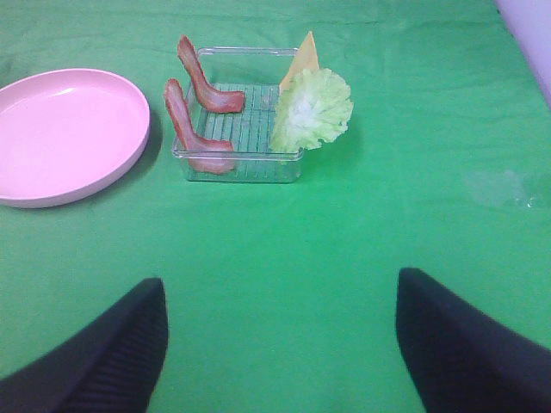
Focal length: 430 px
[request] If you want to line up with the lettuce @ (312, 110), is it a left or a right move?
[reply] right
